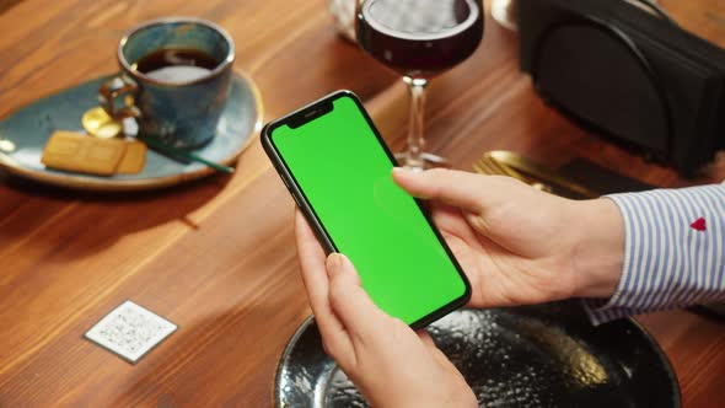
1. Along the viewing direction, how far away is the rectangular biscuit near (82,153)? Measure in mm.
~976 mm
2. Quick one: the point at (622,15) or the point at (422,294), which is farther out from the camera?
The point at (622,15)
3. Estimate the distance between the camera and the smartphone near (365,209). Measure in mm.
~868 mm
4. does the camera sit more than 600 mm from the blue ceramic mug near (172,80)
True or false?
True
